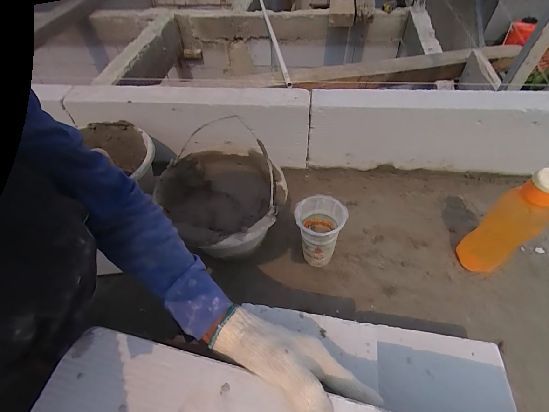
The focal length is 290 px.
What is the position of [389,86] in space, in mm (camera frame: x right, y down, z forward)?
(272, -284, 695)

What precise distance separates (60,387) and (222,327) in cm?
18.0

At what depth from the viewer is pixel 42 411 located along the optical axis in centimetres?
29.9

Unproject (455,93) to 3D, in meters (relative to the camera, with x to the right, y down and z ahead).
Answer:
(0.402, -0.250, 0.652)

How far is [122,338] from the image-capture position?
333 millimetres

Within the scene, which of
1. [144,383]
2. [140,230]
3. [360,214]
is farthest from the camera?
[360,214]

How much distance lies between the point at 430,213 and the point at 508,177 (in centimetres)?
23.9

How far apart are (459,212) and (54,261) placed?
77.7 cm

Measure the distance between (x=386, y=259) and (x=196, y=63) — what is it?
1.783 metres

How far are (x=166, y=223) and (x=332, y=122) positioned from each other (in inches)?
17.64

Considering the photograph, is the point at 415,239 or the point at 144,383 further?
the point at 415,239

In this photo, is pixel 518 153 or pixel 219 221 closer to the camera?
pixel 219 221

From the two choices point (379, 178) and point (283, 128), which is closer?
point (283, 128)

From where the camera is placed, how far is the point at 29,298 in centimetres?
22.7

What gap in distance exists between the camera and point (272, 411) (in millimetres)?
277

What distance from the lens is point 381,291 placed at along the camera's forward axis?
0.599 m

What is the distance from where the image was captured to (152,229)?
35.8 cm

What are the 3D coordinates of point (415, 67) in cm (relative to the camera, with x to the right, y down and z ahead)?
(60.3, -59.1, 125.0)

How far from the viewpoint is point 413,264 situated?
63.1 centimetres

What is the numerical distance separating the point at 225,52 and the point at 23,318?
1.838 meters

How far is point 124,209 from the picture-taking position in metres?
0.339

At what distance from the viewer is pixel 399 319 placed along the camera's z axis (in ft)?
1.851

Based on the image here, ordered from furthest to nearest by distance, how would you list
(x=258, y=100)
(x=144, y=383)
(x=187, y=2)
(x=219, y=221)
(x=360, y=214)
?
(x=187, y=2) → (x=360, y=214) → (x=258, y=100) → (x=219, y=221) → (x=144, y=383)
